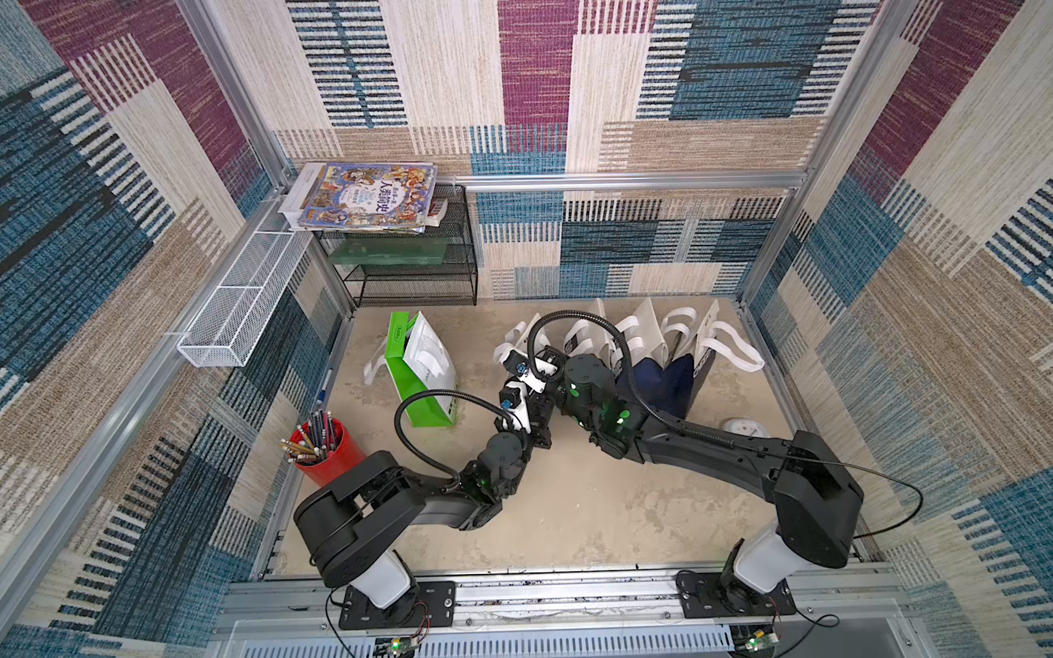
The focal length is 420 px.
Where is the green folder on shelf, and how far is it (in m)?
(372, 250), 1.000 m
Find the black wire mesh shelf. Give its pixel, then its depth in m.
(438, 264), 0.963 m
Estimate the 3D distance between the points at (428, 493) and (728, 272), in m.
1.062
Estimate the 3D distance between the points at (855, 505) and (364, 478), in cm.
56.7
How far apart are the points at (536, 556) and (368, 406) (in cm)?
52.8
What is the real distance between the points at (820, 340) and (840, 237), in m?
0.232
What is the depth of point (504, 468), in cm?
64.5
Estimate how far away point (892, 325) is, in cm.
76.7
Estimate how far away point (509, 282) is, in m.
1.221
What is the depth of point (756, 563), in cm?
59.9
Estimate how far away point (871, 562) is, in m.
0.834
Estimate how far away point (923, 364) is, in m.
0.706
